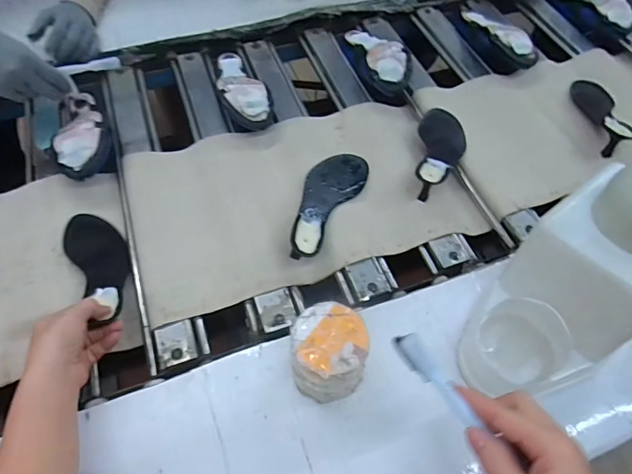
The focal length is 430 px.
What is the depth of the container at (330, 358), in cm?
45.4
